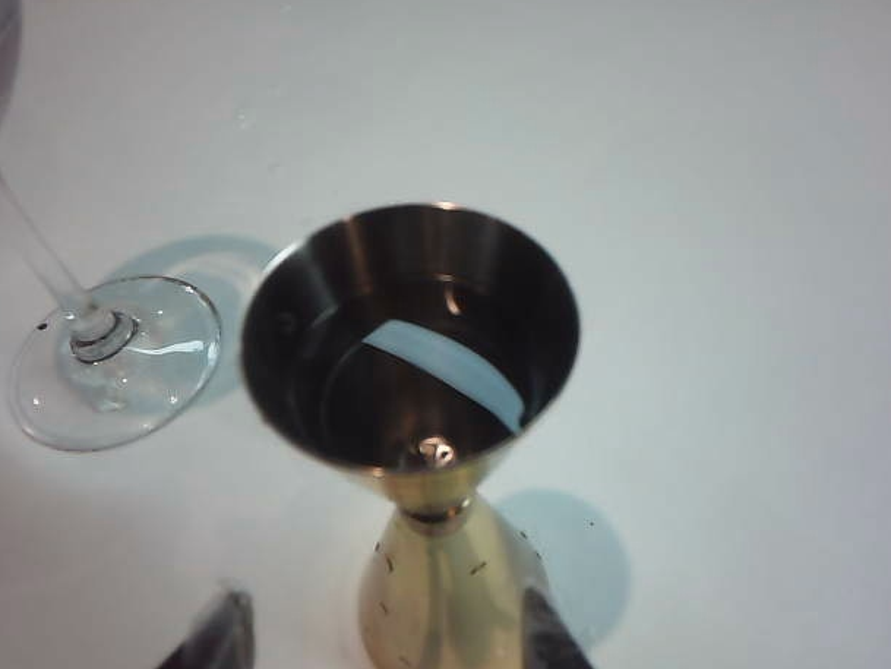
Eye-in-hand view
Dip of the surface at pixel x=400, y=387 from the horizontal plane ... 62 deg
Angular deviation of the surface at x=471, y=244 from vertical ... 25 deg
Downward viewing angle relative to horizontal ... 53 deg
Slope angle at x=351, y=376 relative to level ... 65 deg
